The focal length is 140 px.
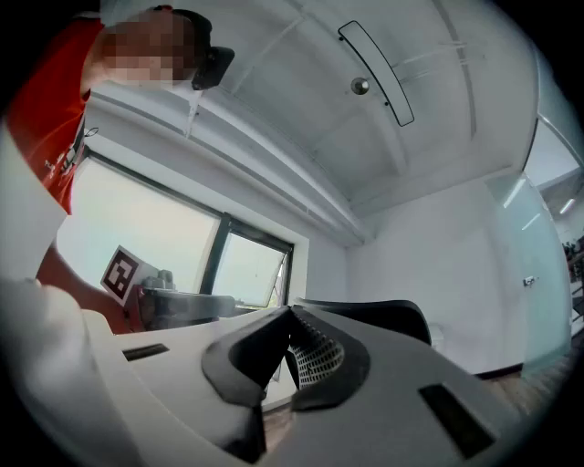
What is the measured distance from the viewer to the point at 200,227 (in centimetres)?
110.4

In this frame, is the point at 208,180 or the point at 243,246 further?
the point at 243,246

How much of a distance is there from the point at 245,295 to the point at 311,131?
8.261ft

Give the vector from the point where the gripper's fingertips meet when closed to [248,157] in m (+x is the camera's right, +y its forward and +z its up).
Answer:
(-0.345, 0.891, 0.658)

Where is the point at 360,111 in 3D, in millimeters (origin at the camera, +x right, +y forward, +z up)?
(1027, 1547, 1823)

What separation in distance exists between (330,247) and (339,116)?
2058 millimetres

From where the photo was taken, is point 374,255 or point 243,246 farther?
point 374,255

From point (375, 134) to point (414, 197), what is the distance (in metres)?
1.25

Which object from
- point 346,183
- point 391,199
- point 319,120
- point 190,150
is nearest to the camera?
point 190,150

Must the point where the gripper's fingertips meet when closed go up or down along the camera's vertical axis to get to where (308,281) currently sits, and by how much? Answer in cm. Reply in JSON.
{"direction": "down", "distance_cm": 50.2}

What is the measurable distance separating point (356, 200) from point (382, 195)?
0.57 meters

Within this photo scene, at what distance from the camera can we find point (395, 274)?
1712mm

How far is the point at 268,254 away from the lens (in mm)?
1649

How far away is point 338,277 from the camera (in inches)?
80.12

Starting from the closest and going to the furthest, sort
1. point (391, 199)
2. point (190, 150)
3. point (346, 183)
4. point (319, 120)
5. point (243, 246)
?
point (190, 150) < point (243, 246) < point (319, 120) < point (391, 199) < point (346, 183)

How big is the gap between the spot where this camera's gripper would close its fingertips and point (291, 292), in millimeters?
1593

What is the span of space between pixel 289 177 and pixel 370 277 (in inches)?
75.40

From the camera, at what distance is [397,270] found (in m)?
1.71

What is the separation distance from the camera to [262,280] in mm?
1498

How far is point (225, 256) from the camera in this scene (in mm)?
1256

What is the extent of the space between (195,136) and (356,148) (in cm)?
239.7

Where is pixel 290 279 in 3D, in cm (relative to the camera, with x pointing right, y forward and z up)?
(-2.4, 166.0, -58.4)

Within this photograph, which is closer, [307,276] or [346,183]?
[307,276]

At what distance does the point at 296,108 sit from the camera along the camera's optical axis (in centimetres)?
165.1

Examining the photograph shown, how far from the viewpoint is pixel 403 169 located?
215.0 cm

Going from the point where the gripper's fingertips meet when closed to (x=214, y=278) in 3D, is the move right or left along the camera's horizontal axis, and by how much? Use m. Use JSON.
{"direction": "left", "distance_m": 0.635}

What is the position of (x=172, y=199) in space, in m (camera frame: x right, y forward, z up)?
(-1.062, 0.968, 0.295)
